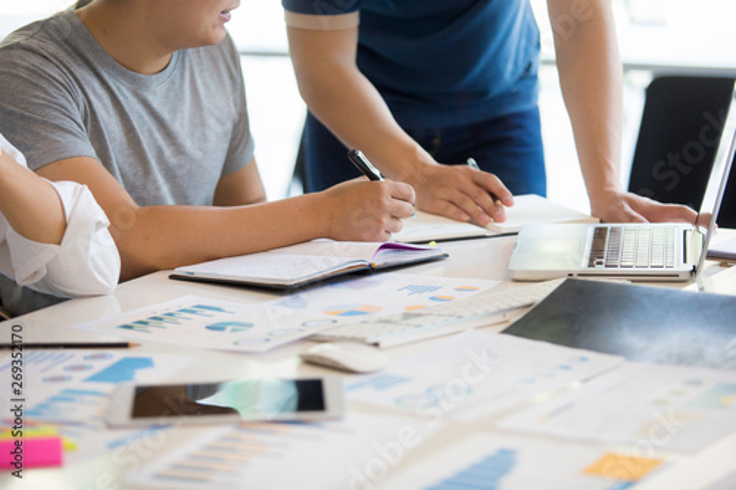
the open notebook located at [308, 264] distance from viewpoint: 1.27 metres.
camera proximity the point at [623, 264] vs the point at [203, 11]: The point at [623, 264].
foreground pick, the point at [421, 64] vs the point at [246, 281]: The point at [246, 281].
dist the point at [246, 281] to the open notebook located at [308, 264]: 0.07 metres.
